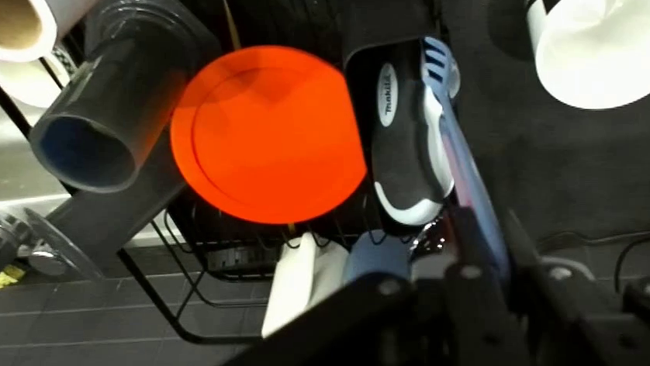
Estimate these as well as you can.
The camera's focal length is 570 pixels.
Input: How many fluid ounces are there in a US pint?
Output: 16 fluid ounces
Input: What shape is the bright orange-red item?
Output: Mostly round, with one flatter side
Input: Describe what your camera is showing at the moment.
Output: I'm looking down at a black wire rack holding a bright orange-red disc and other household items, with a blue slotted utensil, white cups and my dark gripper also in view.
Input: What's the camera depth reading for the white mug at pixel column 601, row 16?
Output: 38.4 cm
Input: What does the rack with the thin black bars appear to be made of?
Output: It looks like it's made of black-coated metal wire.
